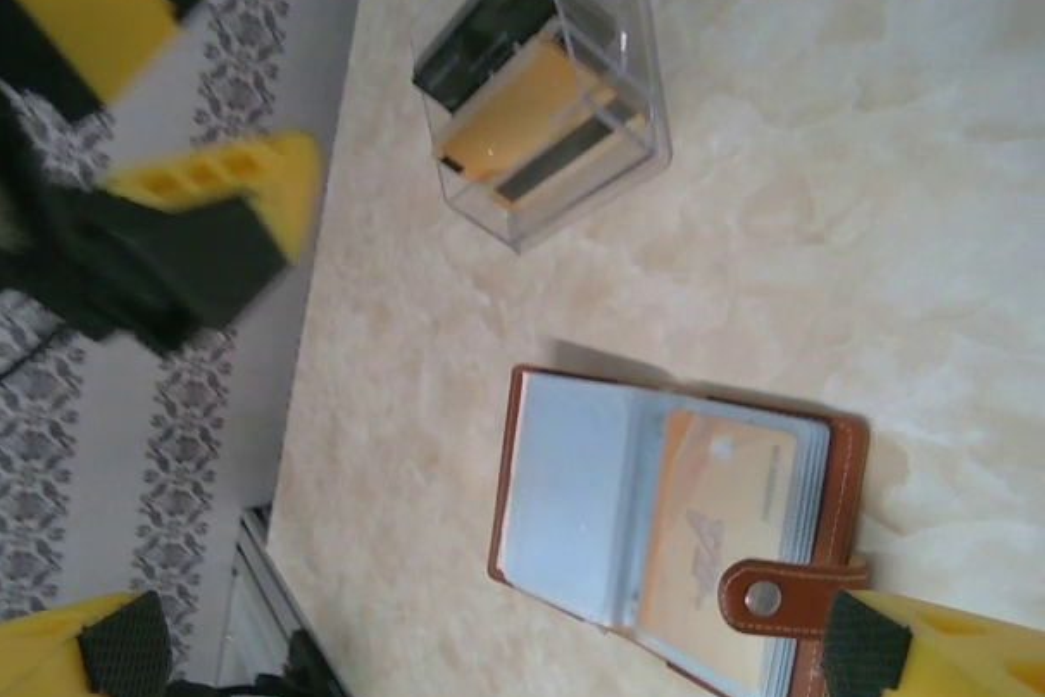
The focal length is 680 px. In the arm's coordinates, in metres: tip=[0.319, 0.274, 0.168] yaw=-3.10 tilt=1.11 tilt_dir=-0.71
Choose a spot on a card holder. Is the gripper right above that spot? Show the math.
Card holder: pixel (675, 544)
Going straight down, the gripper lands at: (978, 567)
Offset right in the image ≈ -0.093 m
Offset up in the image ≈ 0.004 m
Image right, in the arm's axes = (cos(yaw), sin(yaw)) = (cos(-3.10), sin(-3.10)) = (-0.999, -0.042)
Image up, in the arm's axes = (-sin(yaw), cos(yaw)) = (0.042, -0.999)
Move = offset right · image right + offset up · image up = -0.093 · (-0.999, -0.042) + 0.004 · (0.042, -0.999) = (0.093, 0.000) m
New position = tip + move = (0.319, 0.274) + (0.093, 0.000) = (0.412, 0.274) m
Length of the move = √(0.093² + 0.000²) = 0.093 m
Lined up (within 0.02 m)? 0.093 ≥ 0.02, so no
